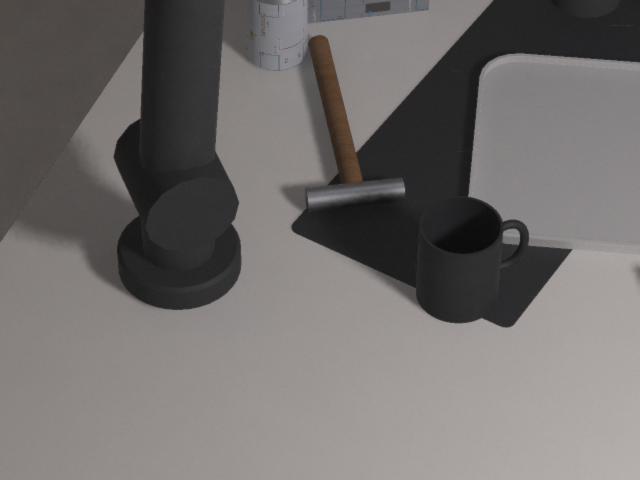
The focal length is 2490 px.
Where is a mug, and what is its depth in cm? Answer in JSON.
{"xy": [462, 258], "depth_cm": 261.7}
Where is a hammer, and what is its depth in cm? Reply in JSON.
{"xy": [343, 146], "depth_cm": 284.5}
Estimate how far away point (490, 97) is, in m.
2.938
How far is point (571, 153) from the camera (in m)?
2.872
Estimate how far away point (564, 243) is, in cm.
276.3
